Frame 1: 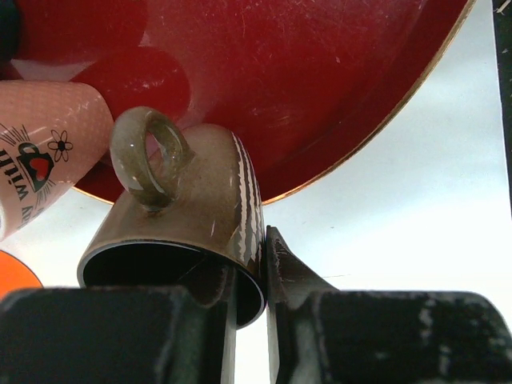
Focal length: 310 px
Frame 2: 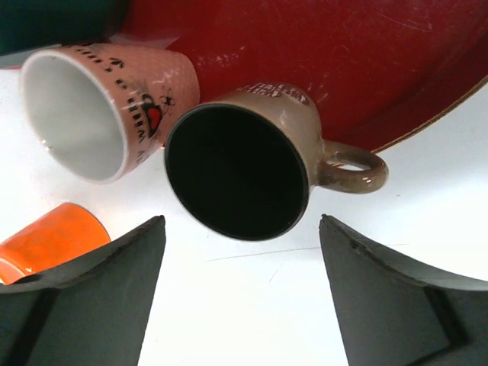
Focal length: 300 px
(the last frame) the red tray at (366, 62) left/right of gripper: right
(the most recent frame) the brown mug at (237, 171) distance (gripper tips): 0.027 meters
